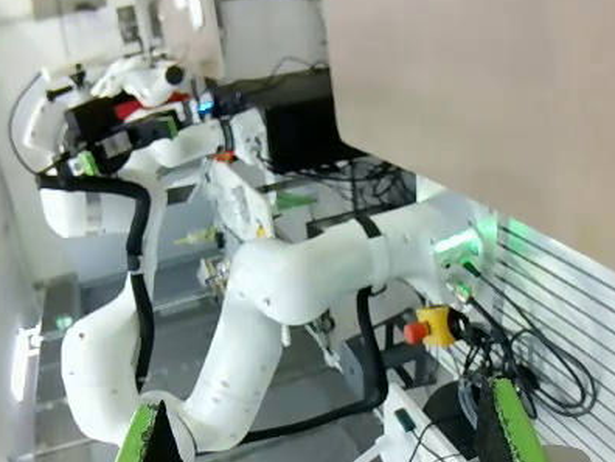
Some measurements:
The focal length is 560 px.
**Question:** How far is pixel <303, 389> from pixel <292, 47> in feet?
**Answer:** 7.6

**Question:** How far is pixel <451, 364> from pixel <508, 203> in feet?
**Answer:** 2.0

**Question:** How far is pixel <258, 66> from pixel <559, 366> in feet?
**Answer:** 8.9

